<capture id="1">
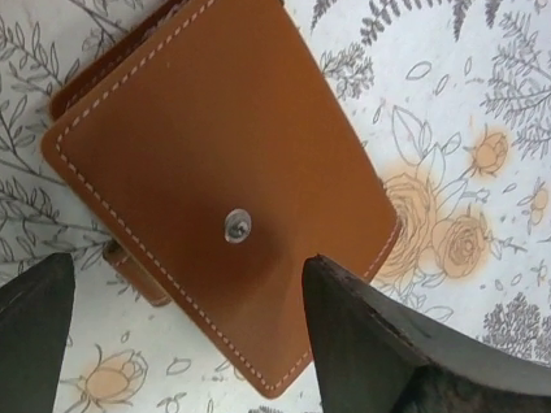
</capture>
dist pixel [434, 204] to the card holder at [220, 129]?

0.116 meters

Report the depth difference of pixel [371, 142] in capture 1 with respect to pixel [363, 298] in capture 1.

0.089 meters

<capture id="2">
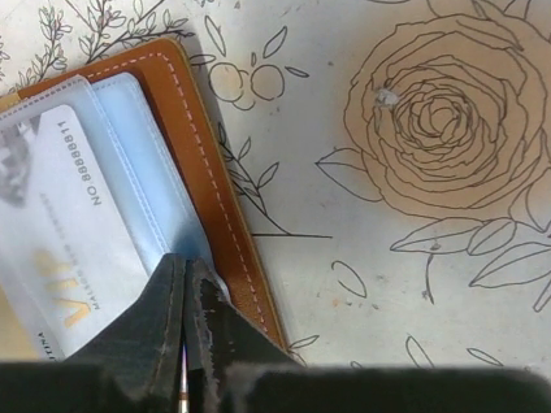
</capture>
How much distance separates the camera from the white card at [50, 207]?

0.150 meters

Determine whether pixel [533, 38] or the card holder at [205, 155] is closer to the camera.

Pixel [533, 38]

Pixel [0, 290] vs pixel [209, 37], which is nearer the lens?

Pixel [209, 37]

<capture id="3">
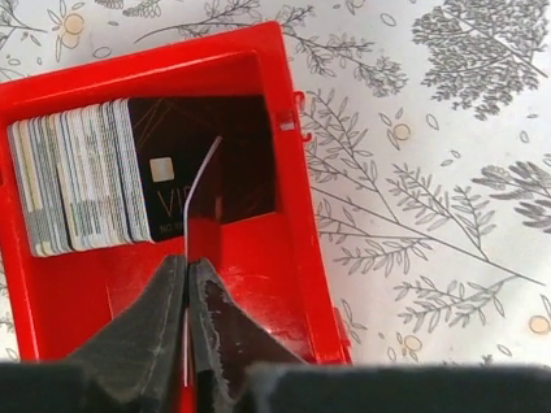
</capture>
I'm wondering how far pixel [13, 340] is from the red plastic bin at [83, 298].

0.074 meters

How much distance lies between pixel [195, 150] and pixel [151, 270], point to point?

0.084 meters

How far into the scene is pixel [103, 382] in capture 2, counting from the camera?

0.034 meters

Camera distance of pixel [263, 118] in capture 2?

0.130 meters

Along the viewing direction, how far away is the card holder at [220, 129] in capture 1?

0.142 meters

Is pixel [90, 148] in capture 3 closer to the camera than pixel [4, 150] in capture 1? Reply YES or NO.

NO

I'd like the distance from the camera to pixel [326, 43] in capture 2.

0.118 meters

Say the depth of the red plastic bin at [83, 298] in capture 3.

0.243 meters

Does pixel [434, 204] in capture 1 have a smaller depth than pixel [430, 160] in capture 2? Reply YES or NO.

NO

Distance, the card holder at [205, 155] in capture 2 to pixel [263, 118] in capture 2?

0.017 meters

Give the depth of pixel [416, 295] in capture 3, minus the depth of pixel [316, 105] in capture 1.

0.114 meters

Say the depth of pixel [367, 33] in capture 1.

0.192 meters

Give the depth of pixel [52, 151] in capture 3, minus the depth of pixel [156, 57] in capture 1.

0.071 meters

